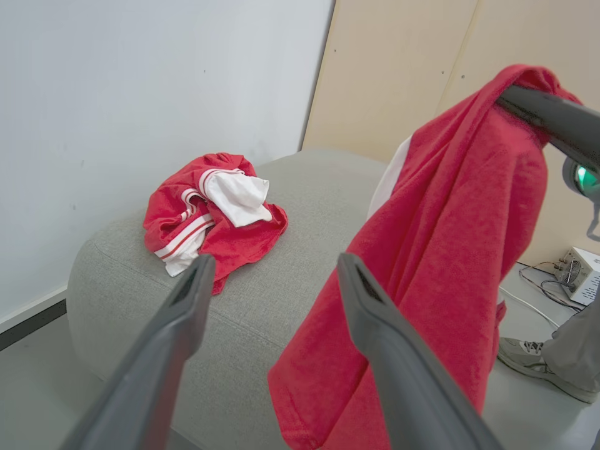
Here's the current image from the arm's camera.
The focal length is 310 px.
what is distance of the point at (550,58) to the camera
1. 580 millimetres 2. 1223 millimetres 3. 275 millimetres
2. 1223 millimetres
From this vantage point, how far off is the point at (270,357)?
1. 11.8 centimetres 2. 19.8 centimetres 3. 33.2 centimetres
3. 33.2 centimetres
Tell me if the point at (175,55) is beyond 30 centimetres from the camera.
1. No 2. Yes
2. Yes
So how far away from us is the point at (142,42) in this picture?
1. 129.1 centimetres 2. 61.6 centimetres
2. 61.6 centimetres
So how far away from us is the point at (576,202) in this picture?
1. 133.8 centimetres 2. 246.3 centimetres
1. 133.8 centimetres
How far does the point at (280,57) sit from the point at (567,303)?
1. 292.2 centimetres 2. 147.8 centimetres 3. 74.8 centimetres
2. 147.8 centimetres
